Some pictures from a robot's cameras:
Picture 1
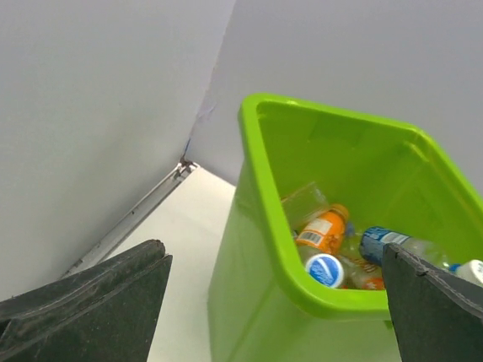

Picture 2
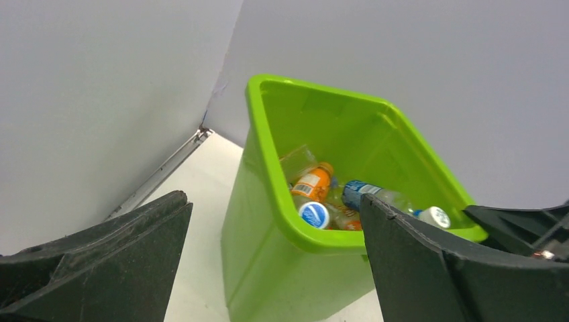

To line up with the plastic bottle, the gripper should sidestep right.
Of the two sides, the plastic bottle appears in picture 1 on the right.
